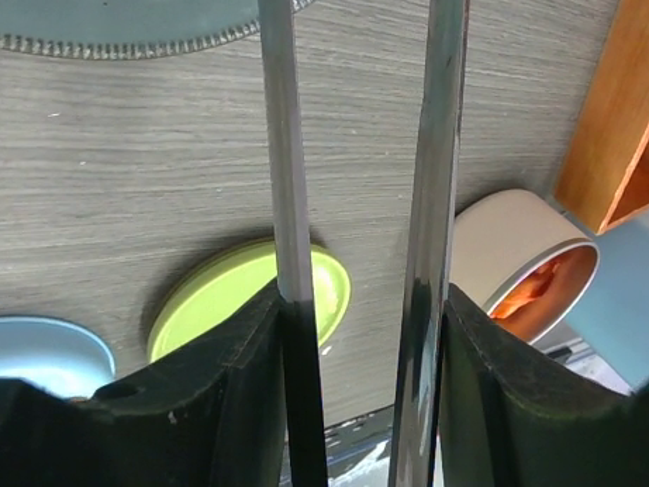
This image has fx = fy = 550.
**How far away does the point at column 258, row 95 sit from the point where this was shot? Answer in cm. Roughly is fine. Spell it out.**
twenty-two centimetres

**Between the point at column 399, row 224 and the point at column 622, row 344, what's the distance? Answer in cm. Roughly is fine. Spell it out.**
twenty-one centimetres

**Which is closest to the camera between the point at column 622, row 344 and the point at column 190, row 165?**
the point at column 190, row 165

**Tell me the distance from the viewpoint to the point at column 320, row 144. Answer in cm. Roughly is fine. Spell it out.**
twenty-six centimetres

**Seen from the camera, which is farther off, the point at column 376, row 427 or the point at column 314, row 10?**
the point at column 376, row 427

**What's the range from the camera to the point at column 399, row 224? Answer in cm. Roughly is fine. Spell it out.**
thirty-three centimetres

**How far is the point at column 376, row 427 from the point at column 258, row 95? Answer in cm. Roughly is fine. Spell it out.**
forty-one centimetres

